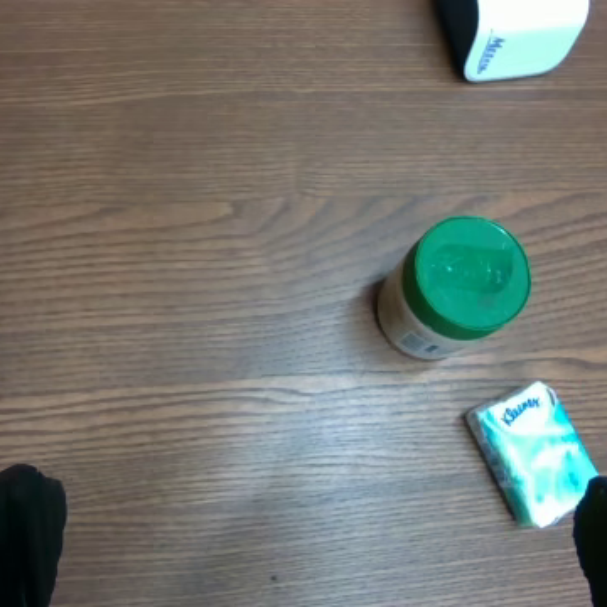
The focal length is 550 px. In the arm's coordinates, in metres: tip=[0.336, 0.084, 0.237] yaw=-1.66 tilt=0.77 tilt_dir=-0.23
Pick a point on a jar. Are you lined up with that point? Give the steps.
Jar: pixel (459, 284)
Going straight down, the gripper lands at: (262, 482)
Offset right in the picture ≈ 0.096 m
Offset up in the picture ≈ 0.100 m
Picture right, in the arm's axes = (cos(yaw), sin(yaw)) = (cos(-1.66), sin(-1.66)) = (-0.089, -0.996)
Picture up, in the arm's axes = (-sin(yaw), cos(yaw)) = (0.996, -0.089)
Move = offset right * picture right + offset up * picture up = 0.096 * (-0.089, -0.996) + 0.100 * (0.996, -0.089) = (0.091, -0.105) m
Goal = tip + move = (0.336, 0.084) + (0.091, -0.105) = (0.427, -0.021) m
Length of the move = sqrt(0.091^2 + (-0.105)^2) = 0.139 m
Lined up (within 0.02 m)? 0.139 >= 0.02, so no
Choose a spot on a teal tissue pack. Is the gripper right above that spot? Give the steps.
Teal tissue pack: pixel (542, 466)
Going straight down, the gripper lands at: (262, 482)
Offset right in the picture ≈ 0.164 m
Offset up in the picture ≈ 0.010 m
Picture right, in the arm's axes = (cos(yaw), sin(yaw)) = (cos(-1.66), sin(-1.66)) = (-0.089, -0.996)
Picture up, in the arm's axes = (-sin(yaw), cos(yaw)) = (0.996, -0.089)
Move = offset right * picture right + offset up * picture up = 0.164 * (-0.089, -0.996) + 0.010 * (0.996, -0.089) = (-0.005, -0.164) m
Goal = tip + move = (0.336, 0.084) + (-0.005, -0.164) = (0.331, -0.080) m
Length of the move = sqrt((-0.005)^2 + (-0.164)^2) = 0.164 m
Lined up (within 0.02 m)? 0.164 >= 0.02, so no
